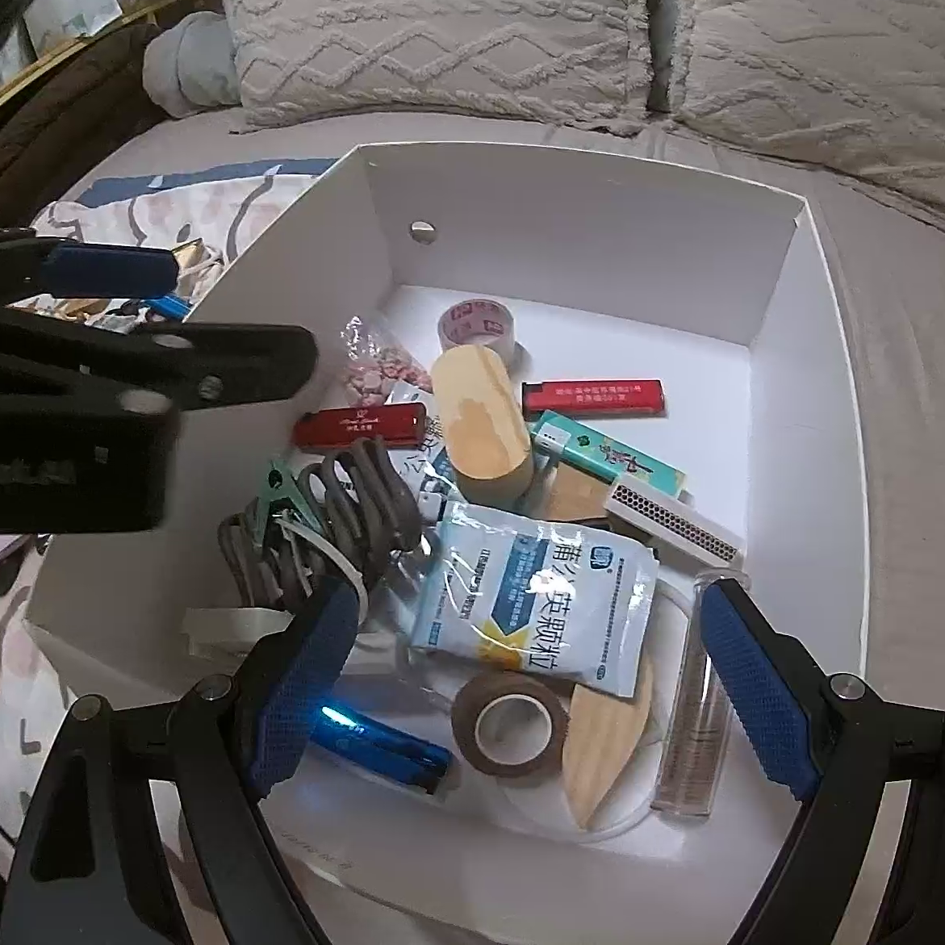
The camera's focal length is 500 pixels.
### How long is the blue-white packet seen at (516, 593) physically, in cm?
Around 9.0 centimetres long.

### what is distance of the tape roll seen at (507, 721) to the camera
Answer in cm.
I'd say 16.8 centimetres.

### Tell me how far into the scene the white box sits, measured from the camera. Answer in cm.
Close to 27.3 centimetres.

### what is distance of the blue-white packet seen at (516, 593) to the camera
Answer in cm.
That's 19.3 centimetres.

